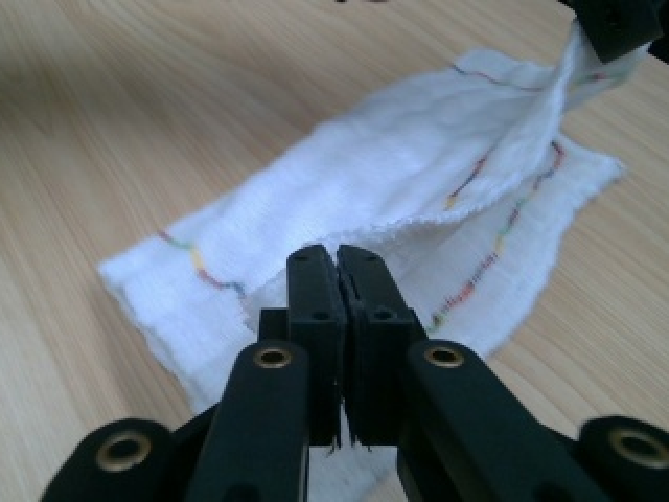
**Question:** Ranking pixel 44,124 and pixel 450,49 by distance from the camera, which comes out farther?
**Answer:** pixel 450,49

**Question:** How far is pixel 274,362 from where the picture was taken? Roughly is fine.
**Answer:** 0.07m

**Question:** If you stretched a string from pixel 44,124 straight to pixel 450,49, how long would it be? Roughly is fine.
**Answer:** 0.29m

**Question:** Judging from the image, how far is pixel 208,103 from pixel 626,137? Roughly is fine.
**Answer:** 0.29m

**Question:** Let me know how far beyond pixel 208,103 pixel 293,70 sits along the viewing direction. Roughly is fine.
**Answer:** 0.04m

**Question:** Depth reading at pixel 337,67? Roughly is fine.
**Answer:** 0.31m

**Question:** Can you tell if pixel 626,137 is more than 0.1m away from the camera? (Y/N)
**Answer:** Y

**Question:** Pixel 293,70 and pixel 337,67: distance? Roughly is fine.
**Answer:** 0.03m

